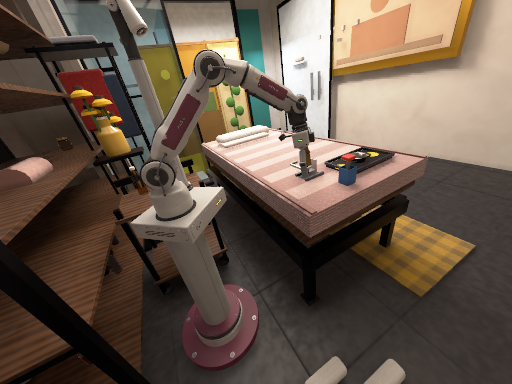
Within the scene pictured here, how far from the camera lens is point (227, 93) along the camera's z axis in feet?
10.38

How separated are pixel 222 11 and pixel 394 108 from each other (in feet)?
11.99

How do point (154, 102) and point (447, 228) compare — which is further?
point (447, 228)

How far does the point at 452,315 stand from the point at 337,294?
0.59 m

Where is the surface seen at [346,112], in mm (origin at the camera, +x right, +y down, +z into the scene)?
(1749, -1536, 3723)

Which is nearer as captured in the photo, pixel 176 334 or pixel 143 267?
pixel 176 334

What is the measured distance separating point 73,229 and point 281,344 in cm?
169.5

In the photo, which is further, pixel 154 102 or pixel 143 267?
pixel 143 267

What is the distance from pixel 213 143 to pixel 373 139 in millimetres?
2858

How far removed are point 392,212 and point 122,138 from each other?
2084 millimetres

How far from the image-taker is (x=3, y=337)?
2.600ft

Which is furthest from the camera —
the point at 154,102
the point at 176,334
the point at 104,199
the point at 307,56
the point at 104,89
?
the point at 307,56

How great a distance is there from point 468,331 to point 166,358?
164.1 cm

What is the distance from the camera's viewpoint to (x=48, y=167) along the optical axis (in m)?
1.25

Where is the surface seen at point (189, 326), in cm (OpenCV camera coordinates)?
(-41.4, 83.8, 120.1)

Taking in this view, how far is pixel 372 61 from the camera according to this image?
2872 millimetres

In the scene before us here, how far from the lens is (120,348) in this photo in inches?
44.68

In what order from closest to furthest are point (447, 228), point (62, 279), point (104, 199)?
point (62, 279) → point (447, 228) → point (104, 199)

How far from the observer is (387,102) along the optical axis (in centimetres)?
303.7

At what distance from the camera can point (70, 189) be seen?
7.711 ft

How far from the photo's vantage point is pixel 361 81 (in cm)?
327.4

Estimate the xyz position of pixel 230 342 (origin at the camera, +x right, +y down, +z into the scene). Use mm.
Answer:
(-144, 851, 1089)

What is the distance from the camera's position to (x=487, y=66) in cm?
206.9
